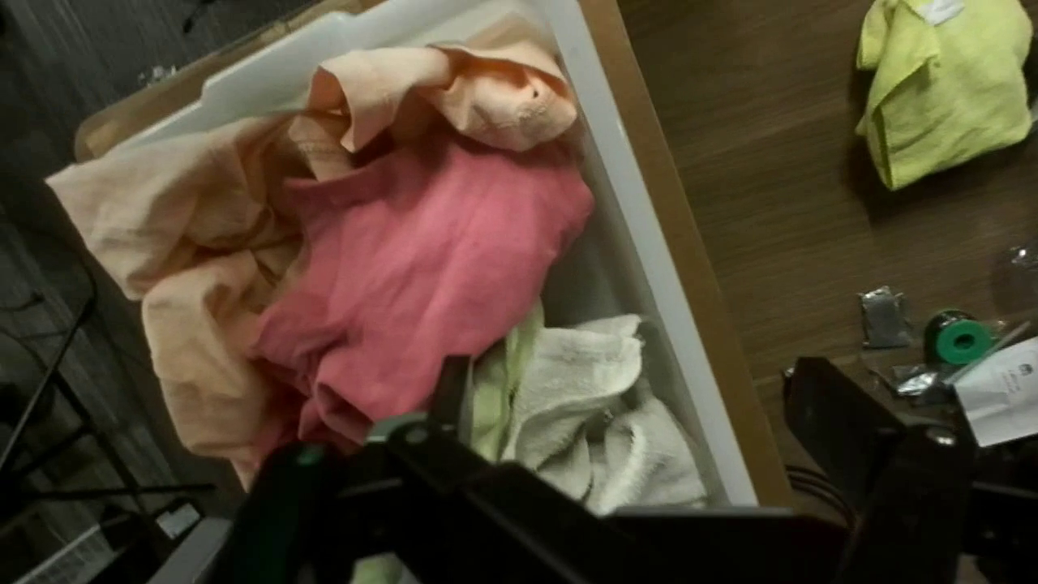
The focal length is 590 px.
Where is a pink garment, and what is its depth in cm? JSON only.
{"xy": [441, 228], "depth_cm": 28.6}
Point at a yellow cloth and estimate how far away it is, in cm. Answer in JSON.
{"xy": [945, 110], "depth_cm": 49.0}
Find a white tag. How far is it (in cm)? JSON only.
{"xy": [996, 390], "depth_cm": 61.0}
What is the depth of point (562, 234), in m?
0.297
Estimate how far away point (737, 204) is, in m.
0.608
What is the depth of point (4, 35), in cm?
145.7
